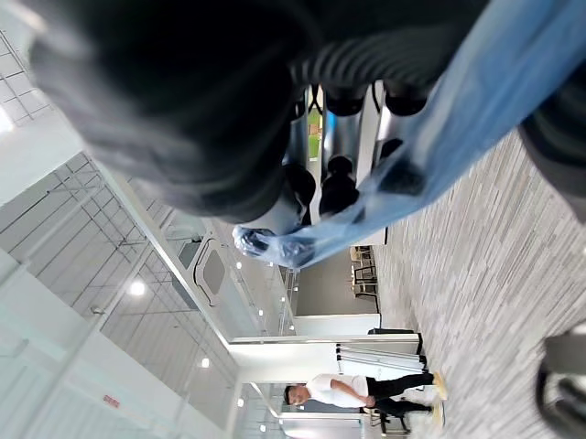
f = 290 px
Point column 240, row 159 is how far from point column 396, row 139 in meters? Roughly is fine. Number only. 0.06
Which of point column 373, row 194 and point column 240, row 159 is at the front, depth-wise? point column 240, row 159
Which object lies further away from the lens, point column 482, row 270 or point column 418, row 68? point column 482, row 270
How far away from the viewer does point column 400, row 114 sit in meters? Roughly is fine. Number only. 0.08
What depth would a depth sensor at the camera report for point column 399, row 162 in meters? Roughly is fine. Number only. 0.08
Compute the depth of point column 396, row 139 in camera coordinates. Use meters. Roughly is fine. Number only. 0.09
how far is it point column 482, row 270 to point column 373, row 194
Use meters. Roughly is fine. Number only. 1.89
